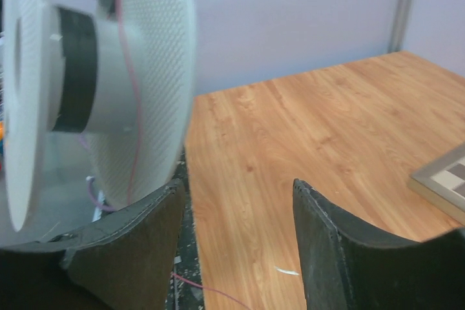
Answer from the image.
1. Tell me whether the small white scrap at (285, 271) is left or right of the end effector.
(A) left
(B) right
(B) right
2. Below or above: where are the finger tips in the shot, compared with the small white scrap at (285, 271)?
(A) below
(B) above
(B) above
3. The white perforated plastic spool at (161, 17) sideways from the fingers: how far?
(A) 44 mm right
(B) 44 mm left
(B) 44 mm left
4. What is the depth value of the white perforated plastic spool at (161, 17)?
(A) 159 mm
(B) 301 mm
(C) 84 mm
(A) 159 mm
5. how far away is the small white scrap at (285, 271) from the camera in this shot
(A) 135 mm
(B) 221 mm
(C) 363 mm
(C) 363 mm
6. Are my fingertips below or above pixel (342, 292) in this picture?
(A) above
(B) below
(A) above
